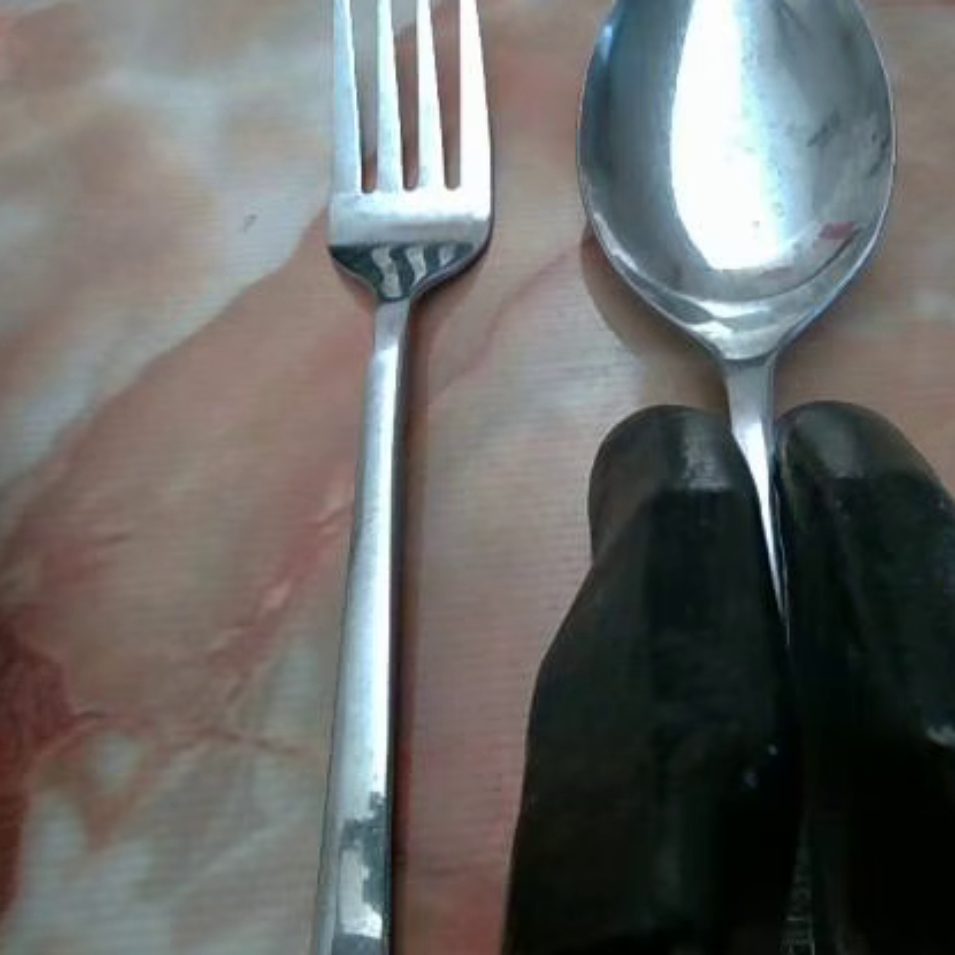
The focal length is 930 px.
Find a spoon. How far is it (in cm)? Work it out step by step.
Position in the image: (739, 109)
Edges: (588, 214), (845, 285)
Size in pixels = sqrt((845 - 588)^2 + (285 - 214)^2) = 267 px
Real size: about 3.7 cm
Depth = focal length * real size / size in pixels = 930 * 3.7 / 267 = 12.9 cm
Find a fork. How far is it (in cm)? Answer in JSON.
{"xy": [399, 261], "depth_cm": 12.7}
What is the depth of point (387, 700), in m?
0.098
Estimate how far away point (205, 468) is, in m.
0.117
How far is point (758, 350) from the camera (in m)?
0.121
